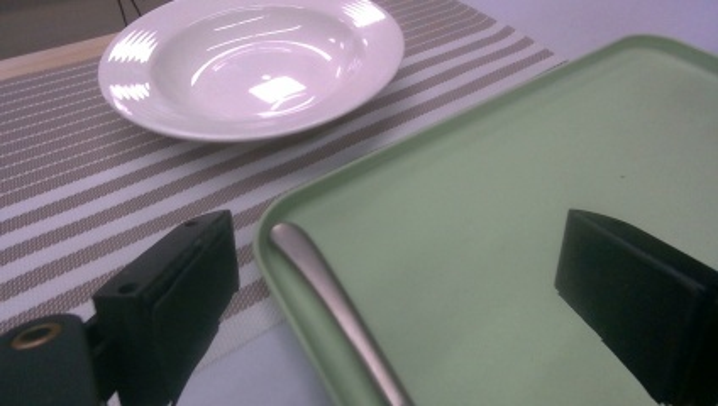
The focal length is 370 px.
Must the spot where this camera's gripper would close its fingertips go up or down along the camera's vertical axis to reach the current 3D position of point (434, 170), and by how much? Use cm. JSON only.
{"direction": "up", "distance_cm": 2.8}

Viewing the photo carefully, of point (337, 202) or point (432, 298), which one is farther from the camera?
point (337, 202)

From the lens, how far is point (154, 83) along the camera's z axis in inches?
9.83

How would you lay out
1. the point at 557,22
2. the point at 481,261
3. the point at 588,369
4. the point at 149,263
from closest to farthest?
the point at 149,263 → the point at 588,369 → the point at 481,261 → the point at 557,22

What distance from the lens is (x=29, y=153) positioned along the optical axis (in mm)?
241

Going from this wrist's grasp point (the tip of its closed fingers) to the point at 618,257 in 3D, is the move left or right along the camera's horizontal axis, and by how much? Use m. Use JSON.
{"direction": "right", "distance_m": 0.042}

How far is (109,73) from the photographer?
9.54 inches

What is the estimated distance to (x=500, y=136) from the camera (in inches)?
9.71

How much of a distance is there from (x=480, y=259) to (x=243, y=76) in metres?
0.220

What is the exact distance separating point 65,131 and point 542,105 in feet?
1.115

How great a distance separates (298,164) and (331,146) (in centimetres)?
2.6

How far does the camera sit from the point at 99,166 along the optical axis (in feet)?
0.763

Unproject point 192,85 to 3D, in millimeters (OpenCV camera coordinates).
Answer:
(-125, -89, 274)

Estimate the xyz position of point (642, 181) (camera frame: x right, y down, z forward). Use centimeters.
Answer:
(17.4, -1.3, 22.4)

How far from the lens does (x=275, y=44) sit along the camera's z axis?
310mm

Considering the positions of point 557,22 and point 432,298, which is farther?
point 557,22

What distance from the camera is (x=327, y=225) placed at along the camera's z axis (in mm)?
201

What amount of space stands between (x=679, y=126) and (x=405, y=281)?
23.7cm

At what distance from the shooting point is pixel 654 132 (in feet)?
0.830

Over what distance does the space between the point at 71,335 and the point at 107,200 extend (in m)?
0.191

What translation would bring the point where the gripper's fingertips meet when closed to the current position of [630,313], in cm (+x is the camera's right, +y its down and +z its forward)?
(4.3, 1.4, -4.3)

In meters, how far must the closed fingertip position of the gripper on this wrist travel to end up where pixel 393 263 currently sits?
0.079

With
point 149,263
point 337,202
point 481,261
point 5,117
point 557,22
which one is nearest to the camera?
point 149,263

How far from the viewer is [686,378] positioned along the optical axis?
6.0 centimetres

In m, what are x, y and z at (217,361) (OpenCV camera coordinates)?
(-0.062, 0.069, 0.160)

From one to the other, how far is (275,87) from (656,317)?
0.866 feet

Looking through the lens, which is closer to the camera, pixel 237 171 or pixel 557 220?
pixel 557 220
